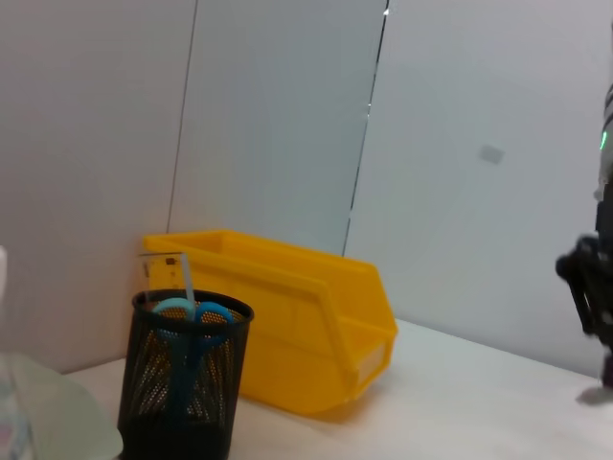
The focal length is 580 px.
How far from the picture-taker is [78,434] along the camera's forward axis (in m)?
0.325

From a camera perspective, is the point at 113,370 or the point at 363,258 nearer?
the point at 113,370

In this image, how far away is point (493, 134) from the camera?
0.822 meters

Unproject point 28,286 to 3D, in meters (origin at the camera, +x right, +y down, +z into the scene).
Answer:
(-0.212, 0.042, 0.459)

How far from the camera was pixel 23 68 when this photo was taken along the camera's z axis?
1.368 feet

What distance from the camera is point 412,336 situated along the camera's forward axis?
2.640ft

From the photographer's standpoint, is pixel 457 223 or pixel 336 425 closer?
pixel 336 425

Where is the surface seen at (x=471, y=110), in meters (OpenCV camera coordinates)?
(0.243, -0.173, 0.834)

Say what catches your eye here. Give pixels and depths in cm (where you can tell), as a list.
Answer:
- clear ruler (183, 276)
- pen holder (183, 384): 37.1 cm
- yellow bin (288, 321): 48.3 cm

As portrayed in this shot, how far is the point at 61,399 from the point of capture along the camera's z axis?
35.7 cm

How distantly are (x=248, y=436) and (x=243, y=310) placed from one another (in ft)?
0.336

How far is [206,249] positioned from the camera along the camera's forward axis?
62.0 cm

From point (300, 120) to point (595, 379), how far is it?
0.499 m

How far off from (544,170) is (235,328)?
0.581m

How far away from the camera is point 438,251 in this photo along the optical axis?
86.6 centimetres

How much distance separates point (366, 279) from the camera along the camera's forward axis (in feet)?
1.921

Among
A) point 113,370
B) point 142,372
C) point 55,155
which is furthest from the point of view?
point 113,370

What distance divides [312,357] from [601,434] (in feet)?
1.025
